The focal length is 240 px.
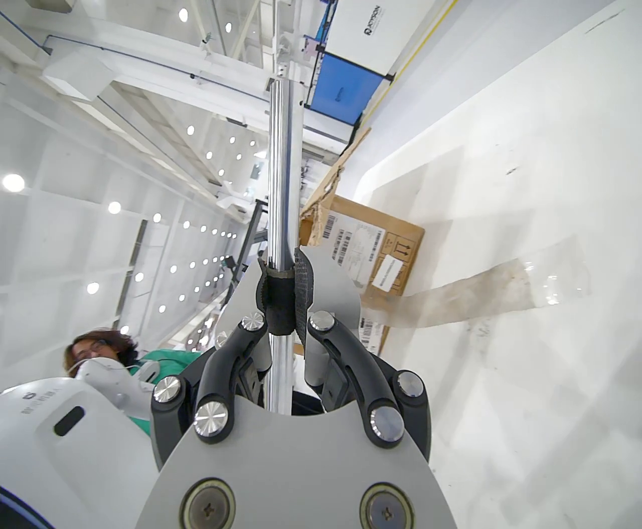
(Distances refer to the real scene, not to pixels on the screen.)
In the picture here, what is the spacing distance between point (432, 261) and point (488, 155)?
0.465ft

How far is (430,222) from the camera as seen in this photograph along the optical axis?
13.34 inches

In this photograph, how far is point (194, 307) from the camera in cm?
670.6

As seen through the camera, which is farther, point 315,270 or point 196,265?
point 196,265

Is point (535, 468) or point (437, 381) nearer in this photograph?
point (535, 468)

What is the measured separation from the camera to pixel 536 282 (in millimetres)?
174

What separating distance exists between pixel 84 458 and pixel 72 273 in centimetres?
500.6

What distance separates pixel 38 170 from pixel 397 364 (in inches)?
190.97

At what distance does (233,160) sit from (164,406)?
699.2 centimetres

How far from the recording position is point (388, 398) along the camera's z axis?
6.3cm

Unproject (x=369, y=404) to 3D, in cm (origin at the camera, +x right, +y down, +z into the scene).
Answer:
(1.7, 3.8, 6.2)

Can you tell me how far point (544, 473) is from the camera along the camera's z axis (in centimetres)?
12.7

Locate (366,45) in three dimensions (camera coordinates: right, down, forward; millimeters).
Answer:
(812, -2824, 2988)

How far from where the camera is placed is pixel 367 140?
3.83 metres

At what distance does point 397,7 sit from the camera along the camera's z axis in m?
2.35

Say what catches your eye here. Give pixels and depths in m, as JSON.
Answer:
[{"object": "box", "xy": [366, 245], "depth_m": 0.339}, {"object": "rod", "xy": [282, 165], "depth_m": 0.109}]

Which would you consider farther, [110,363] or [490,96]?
[110,363]

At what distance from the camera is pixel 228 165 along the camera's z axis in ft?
20.69
